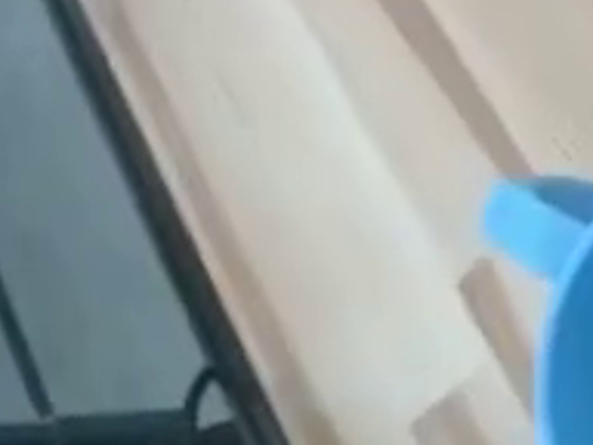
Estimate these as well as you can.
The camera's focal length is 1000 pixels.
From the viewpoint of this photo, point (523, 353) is 29.2 centimeters away.
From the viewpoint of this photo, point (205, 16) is 40.7 centimeters away.
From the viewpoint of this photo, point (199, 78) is 41.0 centimeters away.
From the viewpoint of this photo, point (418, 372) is 32.3 centimeters away.
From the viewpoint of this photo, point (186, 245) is 41.4 centimeters away.
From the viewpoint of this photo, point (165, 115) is 42.6 centimeters away.
